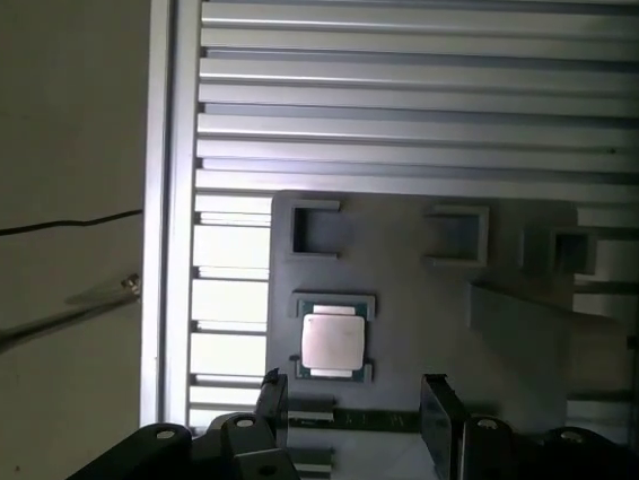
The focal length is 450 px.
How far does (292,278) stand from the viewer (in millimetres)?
316

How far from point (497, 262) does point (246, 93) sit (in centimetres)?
21.6

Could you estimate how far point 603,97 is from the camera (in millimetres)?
318

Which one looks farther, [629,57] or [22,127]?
[22,127]

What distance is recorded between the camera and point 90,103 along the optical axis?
116.5 centimetres

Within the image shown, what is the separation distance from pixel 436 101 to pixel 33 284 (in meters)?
1.203

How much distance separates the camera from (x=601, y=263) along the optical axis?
0.319 meters

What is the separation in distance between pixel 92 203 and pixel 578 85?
45.12 inches

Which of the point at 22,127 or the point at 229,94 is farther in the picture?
the point at 22,127

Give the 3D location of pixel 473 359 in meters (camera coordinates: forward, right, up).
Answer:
(0.315, 0.110, -0.086)

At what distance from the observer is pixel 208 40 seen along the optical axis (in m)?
0.324

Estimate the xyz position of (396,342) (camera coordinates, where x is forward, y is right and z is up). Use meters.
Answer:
(0.315, 0.055, -0.073)

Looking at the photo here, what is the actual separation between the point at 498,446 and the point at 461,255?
8.93 inches

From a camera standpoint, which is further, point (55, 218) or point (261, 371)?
point (55, 218)

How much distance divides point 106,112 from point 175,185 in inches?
39.10

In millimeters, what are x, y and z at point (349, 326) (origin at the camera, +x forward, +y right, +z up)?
(301, 20, -59)

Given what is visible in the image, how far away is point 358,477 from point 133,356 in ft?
3.228

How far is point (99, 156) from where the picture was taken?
116.2 cm

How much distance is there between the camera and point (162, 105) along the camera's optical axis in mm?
322

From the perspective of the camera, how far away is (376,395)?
0.317 metres

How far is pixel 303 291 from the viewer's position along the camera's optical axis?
1.022 feet
